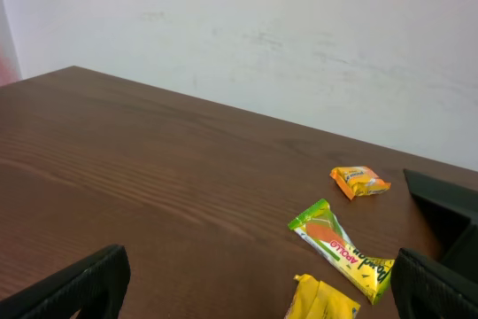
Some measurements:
Say the green packet seen at column 340, row 245 is blown leftward. Does it drift toward the middle or the edge of the image?

the middle

If the green packet seen at column 340, row 245 were pushed a little toward the right edge of the frame, would it get farther from the centre?

yes

To push the yellow packet seen at column 322, row 299 off the nearer of the photo's left and right edges, which side of it do I poke, right or left?

left

If the camera were rotated 180 degrees about its viewing axis, would the yellow packet seen at column 322, row 299 appear to the right of the gripper?

no

As a diptych made by cutting this image in two, which panel shows the orange packet seen at column 358, row 181, left or right?

right

